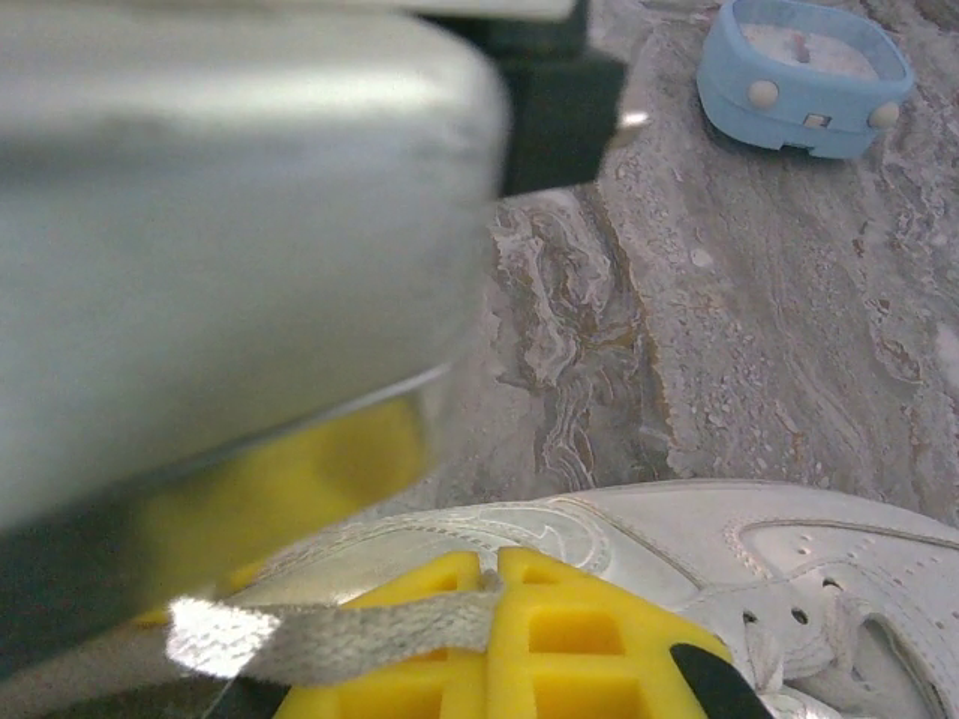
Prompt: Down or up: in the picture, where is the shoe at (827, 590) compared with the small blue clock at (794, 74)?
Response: down

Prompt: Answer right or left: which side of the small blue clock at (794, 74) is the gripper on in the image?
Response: left

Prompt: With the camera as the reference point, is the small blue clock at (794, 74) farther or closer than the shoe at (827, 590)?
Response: farther

